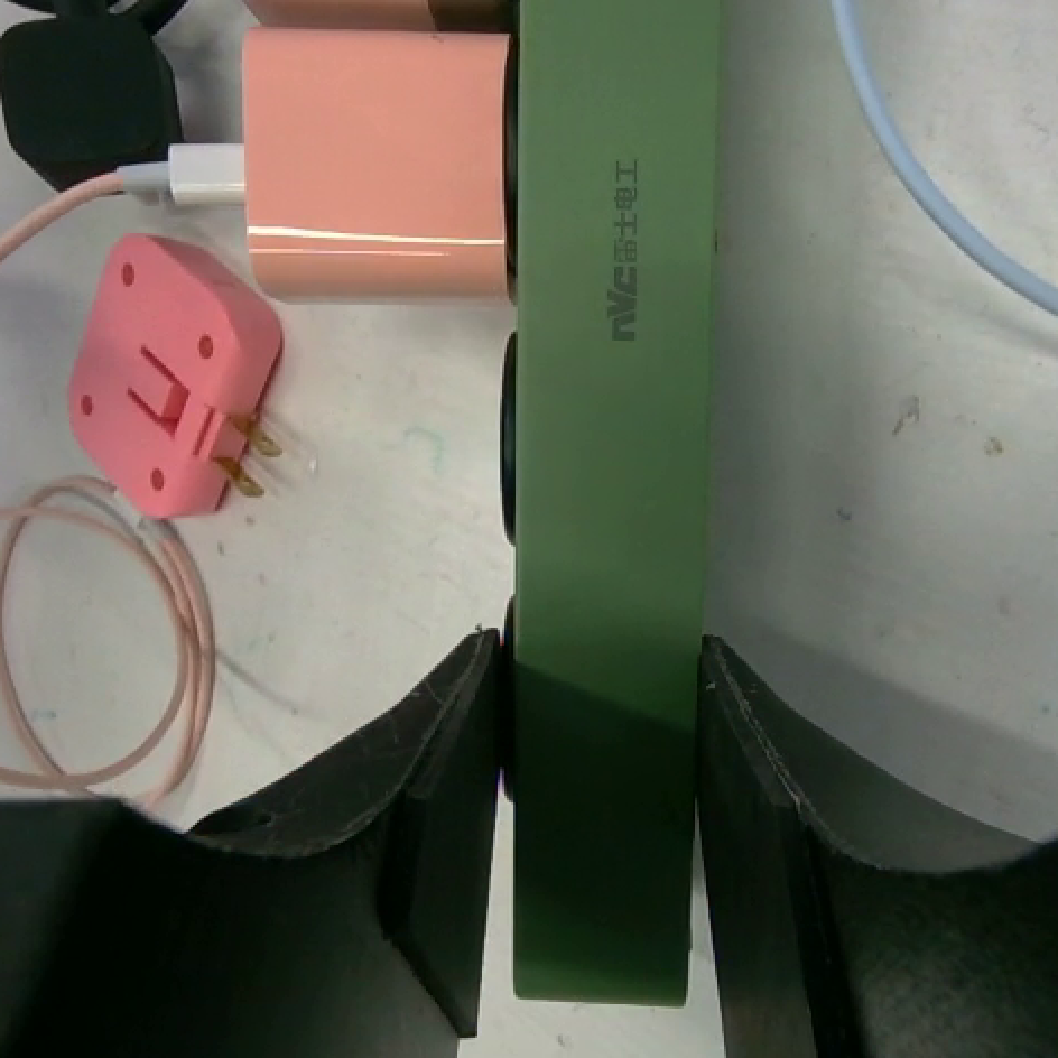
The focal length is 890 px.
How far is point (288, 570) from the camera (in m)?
0.23
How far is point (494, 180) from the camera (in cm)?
13.7
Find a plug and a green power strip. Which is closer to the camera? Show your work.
Plug: pixel (178, 357), depth ≈ 22.0 cm
Green power strip: pixel (617, 72), depth ≈ 12.0 cm
Compare the depths: 12.0 < 22.0
Closer to the camera: green power strip
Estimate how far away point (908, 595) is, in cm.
15.3
